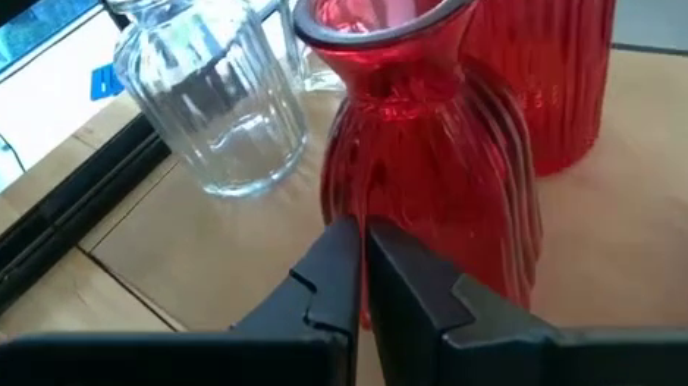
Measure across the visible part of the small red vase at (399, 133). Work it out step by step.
True size: about 4.7 cm
Edges: (329, 144), (522, 115)
Size in the image = sqrt((522 - 329)^2 + (144 - 115)^2) = 195 px
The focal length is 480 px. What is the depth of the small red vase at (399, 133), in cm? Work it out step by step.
Depth = focal length * true size / size in the image = 480 * 4.7 / 195 = 11.6 cm
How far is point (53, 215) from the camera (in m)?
0.481
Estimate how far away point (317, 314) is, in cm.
6.1
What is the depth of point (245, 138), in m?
0.200
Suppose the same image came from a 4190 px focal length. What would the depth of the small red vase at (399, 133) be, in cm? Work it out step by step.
Depth = focal length * true size / size in the image = 4190 * 4.7 / 195 = 101.0 cm
